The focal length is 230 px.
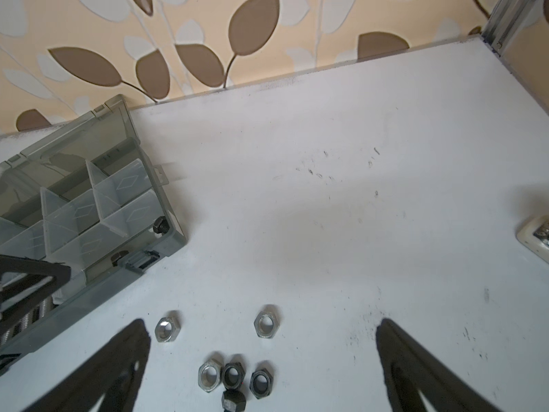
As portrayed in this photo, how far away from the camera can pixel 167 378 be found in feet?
0.82

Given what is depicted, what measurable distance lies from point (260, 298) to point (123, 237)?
221 millimetres

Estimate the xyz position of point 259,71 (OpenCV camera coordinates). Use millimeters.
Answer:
(-32, -262, 475)

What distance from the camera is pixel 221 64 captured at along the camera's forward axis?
45.6cm

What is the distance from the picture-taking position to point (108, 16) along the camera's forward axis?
0.37m

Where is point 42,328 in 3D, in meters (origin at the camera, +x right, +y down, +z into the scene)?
(-0.273, 0.133, 0.255)

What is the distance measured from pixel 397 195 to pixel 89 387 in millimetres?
332

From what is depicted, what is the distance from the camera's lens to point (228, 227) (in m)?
0.32

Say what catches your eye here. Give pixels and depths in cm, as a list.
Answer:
- silver nut (209, 375): 24.3 cm
- black screw (233, 399): 22.5 cm

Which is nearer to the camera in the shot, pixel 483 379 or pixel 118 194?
pixel 483 379

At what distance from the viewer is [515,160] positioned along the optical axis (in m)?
0.31

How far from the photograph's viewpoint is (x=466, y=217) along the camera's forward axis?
28.8 cm

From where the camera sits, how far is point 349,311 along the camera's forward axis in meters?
0.26

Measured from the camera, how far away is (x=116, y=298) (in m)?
0.30

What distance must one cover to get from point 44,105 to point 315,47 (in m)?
0.61

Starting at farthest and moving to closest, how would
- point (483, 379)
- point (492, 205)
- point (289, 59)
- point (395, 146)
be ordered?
point (289, 59) > point (395, 146) > point (492, 205) > point (483, 379)

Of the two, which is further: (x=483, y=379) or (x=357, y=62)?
(x=357, y=62)

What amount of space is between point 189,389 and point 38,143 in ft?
1.81
